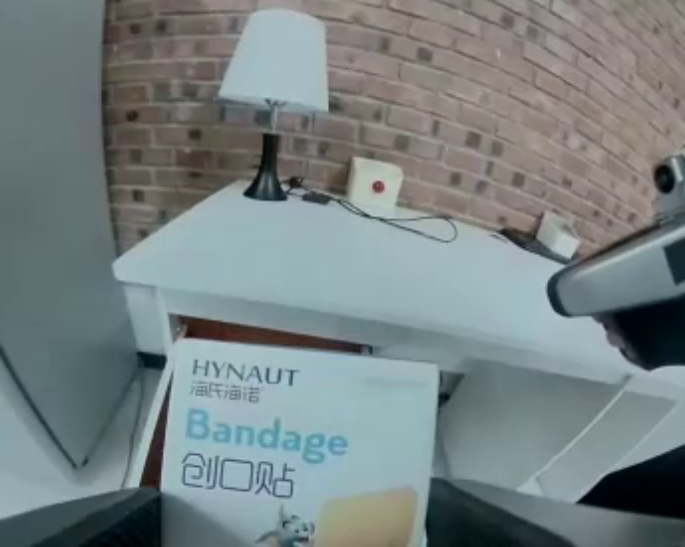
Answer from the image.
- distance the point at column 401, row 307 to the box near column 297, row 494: 27.9 centimeters
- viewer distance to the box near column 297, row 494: 7.5 centimeters
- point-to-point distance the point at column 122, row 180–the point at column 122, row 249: 23.4 centimeters
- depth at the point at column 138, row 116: 70.5 centimeters
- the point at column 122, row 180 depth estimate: 76.8 centimeters
